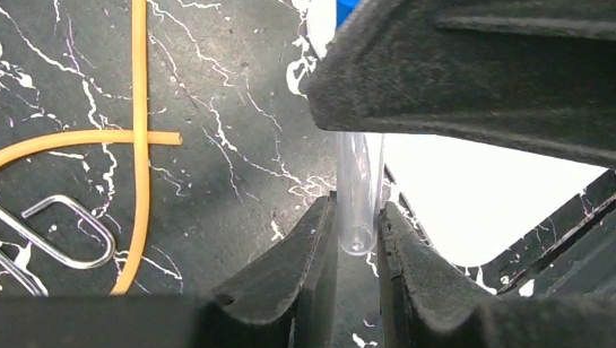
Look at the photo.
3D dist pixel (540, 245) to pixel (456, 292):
31.1 centimeters.
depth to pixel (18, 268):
28.8 centimeters.
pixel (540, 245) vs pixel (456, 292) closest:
Pixel (456, 292).
